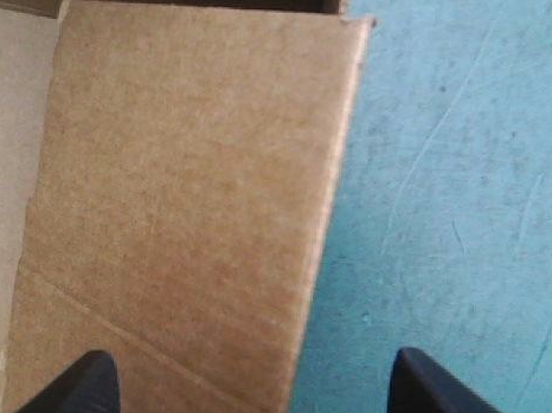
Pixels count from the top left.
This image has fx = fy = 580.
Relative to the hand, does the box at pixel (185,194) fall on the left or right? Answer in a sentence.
Compared with the jaws, the box at pixel (185,194) is off to the left.
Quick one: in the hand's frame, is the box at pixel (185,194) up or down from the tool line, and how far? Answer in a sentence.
In tool coordinates, the vertical delta from the gripper's pointing axis to the box at pixel (185,194) is 3.5 cm up.
